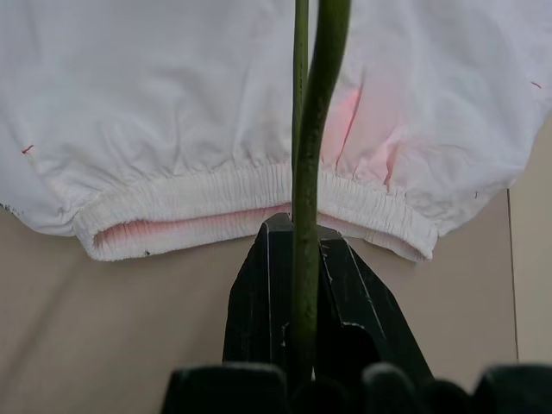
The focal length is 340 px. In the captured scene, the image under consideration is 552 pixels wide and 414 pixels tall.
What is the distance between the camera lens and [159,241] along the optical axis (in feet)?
0.59

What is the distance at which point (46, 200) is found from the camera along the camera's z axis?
0.534ft

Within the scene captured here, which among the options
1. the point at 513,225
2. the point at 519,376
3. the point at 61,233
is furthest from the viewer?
the point at 513,225

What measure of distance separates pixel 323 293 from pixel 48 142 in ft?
0.56

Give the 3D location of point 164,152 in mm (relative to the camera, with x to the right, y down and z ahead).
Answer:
(-60, -29, 188)

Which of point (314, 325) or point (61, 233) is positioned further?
point (61, 233)

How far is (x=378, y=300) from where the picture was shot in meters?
0.06

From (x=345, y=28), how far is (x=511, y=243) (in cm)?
32.8

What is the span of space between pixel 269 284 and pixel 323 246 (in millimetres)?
14

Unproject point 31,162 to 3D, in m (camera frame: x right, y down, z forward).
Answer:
(-0.119, -0.021, 0.167)

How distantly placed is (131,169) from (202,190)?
0.04m

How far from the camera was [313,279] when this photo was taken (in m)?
0.06

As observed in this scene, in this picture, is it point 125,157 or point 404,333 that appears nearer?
point 404,333

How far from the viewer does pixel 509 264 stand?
30.1cm

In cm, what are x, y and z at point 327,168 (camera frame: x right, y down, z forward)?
(3.5, -2.4, 22.2)

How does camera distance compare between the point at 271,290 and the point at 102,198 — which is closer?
the point at 271,290

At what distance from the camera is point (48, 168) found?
0.17 m

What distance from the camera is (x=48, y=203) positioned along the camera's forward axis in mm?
163

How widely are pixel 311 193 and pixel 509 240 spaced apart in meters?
0.32

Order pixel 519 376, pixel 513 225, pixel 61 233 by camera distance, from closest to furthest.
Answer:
pixel 519 376
pixel 61 233
pixel 513 225

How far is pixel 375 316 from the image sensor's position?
58 millimetres

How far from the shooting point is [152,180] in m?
0.18

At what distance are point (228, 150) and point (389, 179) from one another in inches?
4.54
